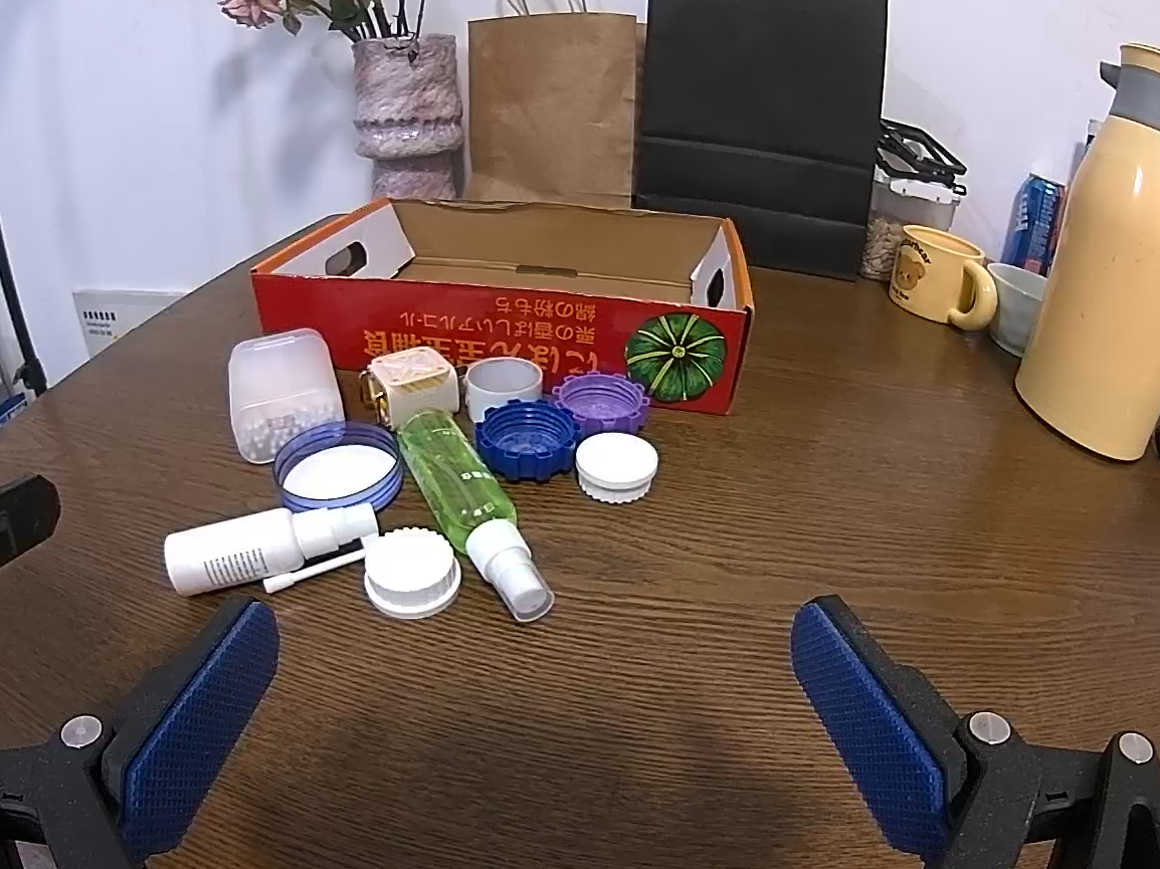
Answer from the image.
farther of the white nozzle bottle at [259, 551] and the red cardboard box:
the red cardboard box
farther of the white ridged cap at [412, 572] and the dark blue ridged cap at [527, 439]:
the dark blue ridged cap
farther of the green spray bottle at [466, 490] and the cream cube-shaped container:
the cream cube-shaped container
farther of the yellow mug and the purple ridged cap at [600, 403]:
the yellow mug
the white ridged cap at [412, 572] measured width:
4.0 cm
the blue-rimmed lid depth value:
31.6 cm
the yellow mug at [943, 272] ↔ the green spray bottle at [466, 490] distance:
51.2 cm
